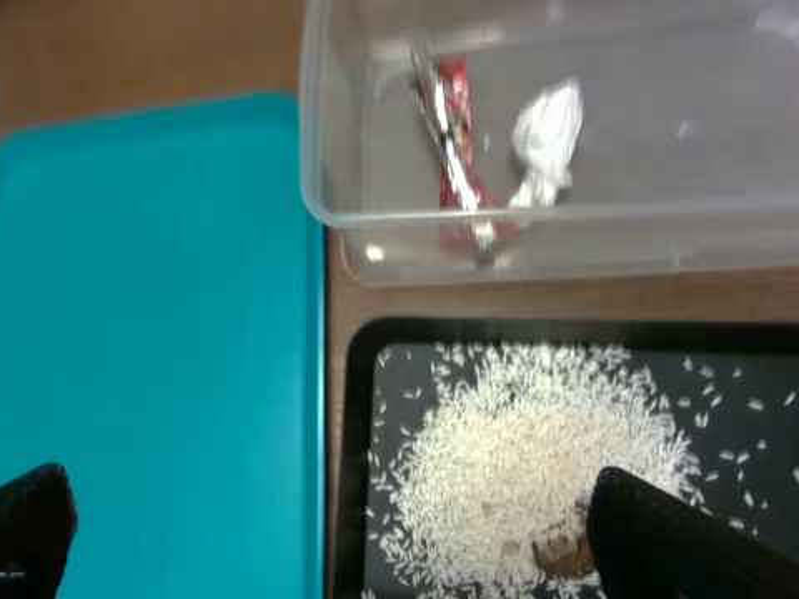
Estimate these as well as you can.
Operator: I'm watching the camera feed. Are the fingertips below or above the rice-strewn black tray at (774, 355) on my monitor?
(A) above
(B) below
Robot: B
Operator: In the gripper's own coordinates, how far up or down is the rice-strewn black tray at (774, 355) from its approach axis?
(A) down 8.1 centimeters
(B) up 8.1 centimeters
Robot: A
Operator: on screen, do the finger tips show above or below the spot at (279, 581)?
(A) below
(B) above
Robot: B
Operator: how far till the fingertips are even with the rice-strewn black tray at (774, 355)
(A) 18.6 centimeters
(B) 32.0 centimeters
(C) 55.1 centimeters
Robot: A
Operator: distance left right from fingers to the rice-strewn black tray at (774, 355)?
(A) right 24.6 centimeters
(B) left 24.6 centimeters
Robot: A
